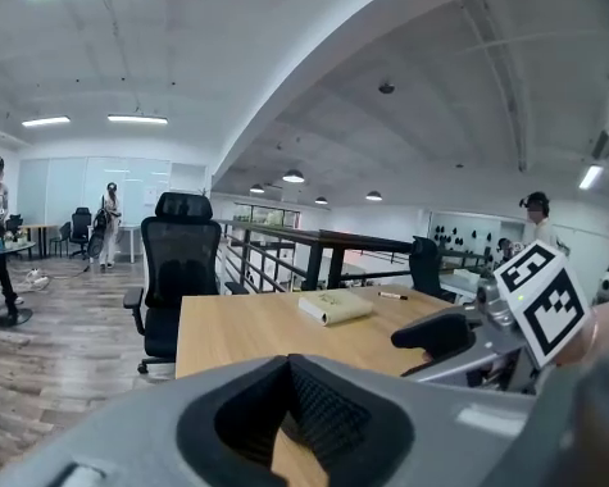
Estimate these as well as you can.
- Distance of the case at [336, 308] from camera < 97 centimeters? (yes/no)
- yes
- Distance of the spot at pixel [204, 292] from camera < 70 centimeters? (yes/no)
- no
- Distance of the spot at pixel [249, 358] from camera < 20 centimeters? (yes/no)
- no
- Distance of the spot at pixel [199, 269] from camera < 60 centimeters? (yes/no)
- no
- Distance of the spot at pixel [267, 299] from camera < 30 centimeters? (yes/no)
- no
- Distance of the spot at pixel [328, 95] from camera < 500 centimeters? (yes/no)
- yes
